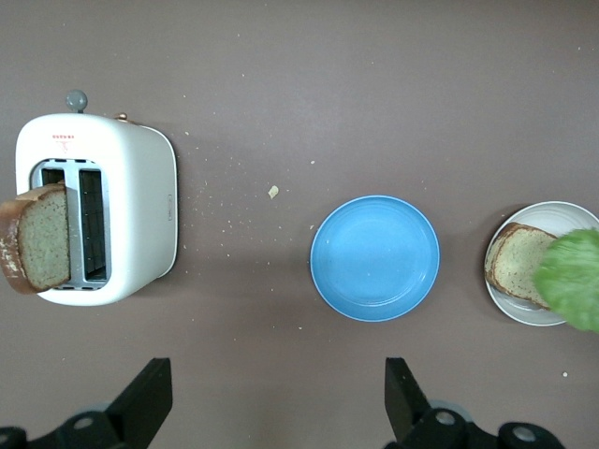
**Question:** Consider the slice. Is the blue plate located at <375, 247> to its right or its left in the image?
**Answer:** right

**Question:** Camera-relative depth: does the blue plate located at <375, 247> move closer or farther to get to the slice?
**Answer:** closer

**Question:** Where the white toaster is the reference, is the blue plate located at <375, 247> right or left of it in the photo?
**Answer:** right

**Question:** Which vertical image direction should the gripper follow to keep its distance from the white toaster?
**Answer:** down

